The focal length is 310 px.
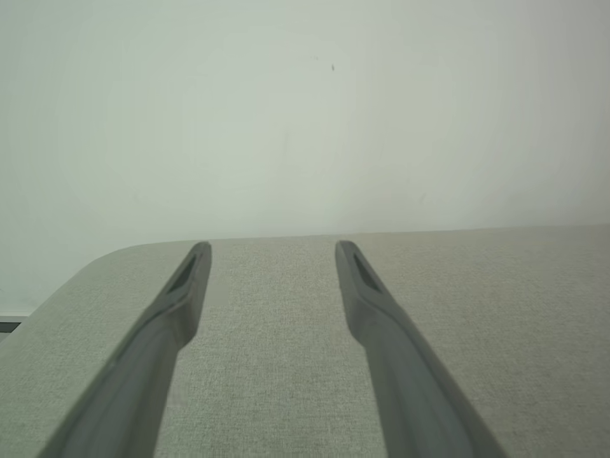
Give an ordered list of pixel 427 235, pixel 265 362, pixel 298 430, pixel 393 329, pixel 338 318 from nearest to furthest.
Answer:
1. pixel 393 329
2. pixel 298 430
3. pixel 265 362
4. pixel 338 318
5. pixel 427 235

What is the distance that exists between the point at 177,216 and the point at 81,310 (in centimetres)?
33.2

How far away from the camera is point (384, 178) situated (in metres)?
0.641

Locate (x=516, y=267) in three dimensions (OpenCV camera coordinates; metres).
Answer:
(0.252, 0.046, 0.392)

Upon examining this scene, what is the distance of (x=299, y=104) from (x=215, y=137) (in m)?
0.170

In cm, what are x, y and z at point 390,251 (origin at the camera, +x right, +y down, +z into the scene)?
(11.5, 3.1, 43.4)

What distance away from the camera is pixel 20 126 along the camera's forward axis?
559 millimetres

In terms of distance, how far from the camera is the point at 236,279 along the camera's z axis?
37.5cm

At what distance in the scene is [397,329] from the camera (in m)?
0.077

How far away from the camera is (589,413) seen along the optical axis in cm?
22.5

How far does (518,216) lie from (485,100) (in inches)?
10.06

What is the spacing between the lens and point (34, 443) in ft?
0.638

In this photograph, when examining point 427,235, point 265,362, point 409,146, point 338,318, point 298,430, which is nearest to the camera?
point 298,430

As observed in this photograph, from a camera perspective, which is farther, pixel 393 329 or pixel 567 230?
pixel 567 230

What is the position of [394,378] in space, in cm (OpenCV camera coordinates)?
(2.0, 3.3, 7.0)

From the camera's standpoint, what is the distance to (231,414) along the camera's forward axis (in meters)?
0.221

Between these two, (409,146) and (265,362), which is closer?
(265,362)

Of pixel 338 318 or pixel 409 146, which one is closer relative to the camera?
pixel 338 318

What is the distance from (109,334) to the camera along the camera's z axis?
29.3cm

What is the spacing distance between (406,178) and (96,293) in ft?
1.890

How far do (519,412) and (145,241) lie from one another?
0.678 meters

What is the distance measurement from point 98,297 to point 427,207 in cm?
61.3

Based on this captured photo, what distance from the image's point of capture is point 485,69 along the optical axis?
1.888 feet
